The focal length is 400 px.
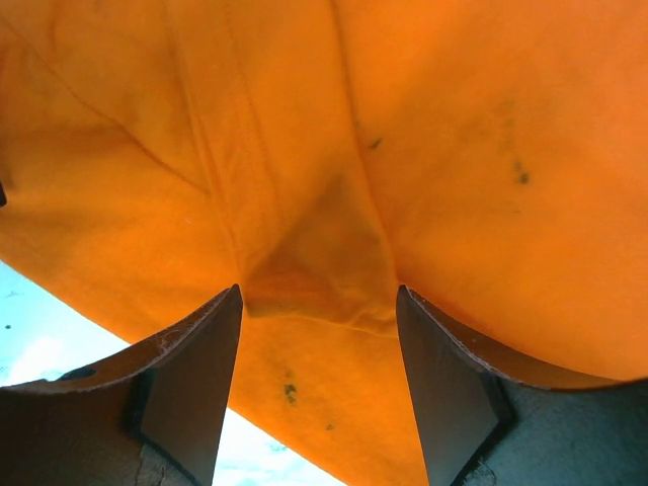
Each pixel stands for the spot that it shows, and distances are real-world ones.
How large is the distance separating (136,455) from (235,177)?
11.2 centimetres

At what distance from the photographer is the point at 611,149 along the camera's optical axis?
0.548 feet

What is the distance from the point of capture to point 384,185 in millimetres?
166

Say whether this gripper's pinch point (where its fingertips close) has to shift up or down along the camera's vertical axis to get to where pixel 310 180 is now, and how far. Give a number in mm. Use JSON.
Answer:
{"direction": "up", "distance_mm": 47}

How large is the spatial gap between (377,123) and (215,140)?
2.58 inches

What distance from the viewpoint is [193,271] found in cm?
16.9

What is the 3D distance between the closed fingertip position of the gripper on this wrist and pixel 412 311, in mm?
39

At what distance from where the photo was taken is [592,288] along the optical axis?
181 mm

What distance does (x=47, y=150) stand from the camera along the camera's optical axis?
15.2 centimetres

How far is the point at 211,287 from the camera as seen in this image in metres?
0.170

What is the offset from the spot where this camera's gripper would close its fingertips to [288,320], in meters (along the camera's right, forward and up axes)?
(-0.013, 0.028, -0.013)

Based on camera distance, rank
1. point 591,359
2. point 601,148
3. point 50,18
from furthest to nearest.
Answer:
1. point 591,359
2. point 601,148
3. point 50,18

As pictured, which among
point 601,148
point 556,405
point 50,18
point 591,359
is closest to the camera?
point 556,405

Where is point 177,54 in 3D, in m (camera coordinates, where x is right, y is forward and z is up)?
(-0.055, 0.149, 0.072)

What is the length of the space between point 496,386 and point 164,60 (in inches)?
6.08

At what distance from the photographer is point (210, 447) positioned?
0.109 metres

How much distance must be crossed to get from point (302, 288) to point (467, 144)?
0.091 meters

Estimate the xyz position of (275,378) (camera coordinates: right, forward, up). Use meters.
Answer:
(-0.021, 0.181, -0.062)

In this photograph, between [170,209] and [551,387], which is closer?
[551,387]

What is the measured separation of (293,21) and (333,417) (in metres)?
0.172

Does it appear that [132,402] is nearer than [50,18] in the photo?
Yes

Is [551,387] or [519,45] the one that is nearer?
[551,387]

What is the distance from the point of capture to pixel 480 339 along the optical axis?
9.5cm

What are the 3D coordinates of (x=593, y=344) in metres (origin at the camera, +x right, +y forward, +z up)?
(0.130, 0.188, -0.048)

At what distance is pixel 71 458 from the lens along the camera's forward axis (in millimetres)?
55

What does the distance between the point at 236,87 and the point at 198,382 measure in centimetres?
11.0

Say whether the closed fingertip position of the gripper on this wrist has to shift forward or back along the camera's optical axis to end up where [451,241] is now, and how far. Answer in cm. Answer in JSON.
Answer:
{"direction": "forward", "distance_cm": 2.5}
